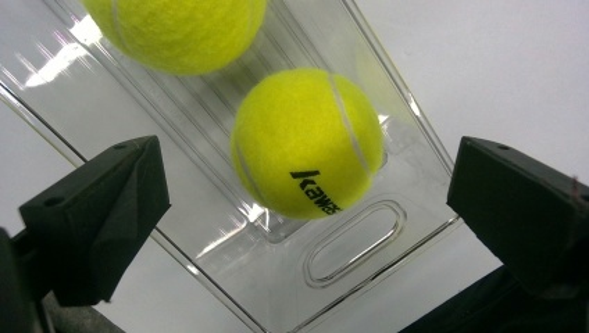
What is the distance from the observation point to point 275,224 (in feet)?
0.62

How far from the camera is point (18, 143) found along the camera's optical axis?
0.523ft

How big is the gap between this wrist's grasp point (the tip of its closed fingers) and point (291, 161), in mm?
7

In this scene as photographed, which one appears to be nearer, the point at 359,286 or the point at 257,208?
the point at 257,208

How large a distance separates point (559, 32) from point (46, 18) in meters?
0.27

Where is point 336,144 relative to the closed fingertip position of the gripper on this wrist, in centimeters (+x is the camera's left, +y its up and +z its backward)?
(-1.1, 0.3, -0.1)

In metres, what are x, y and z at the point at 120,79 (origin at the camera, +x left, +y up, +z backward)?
(0.091, 0.045, -0.156)

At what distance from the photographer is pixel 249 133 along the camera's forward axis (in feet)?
0.38

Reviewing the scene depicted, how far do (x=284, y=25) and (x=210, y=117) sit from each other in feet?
0.20

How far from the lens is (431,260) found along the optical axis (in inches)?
8.20

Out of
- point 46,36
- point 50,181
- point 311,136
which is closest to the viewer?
point 311,136

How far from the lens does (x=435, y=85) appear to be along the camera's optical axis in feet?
0.57

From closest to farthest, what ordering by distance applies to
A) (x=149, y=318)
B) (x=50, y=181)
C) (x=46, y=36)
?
(x=46, y=36) < (x=50, y=181) < (x=149, y=318)

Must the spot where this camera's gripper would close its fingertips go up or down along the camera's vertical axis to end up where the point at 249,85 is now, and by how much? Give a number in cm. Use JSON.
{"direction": "up", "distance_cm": 3.9}

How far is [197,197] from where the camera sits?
178mm

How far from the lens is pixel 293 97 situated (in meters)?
0.11

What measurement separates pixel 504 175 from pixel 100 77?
179 millimetres

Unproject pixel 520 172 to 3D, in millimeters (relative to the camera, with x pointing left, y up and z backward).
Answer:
(-52, -1, -69)

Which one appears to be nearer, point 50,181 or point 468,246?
point 50,181

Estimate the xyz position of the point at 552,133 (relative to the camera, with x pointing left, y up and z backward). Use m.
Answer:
(-0.163, 0.021, -0.190)

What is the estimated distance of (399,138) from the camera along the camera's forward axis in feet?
0.59

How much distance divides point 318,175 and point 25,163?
0.536ft

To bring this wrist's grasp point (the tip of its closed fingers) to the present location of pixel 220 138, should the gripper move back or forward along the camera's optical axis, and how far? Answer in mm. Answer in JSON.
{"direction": "forward", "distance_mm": 62}

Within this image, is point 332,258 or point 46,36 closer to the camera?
point 46,36

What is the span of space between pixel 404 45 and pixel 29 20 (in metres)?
0.19

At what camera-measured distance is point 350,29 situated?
16.0 cm

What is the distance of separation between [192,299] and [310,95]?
0.527ft
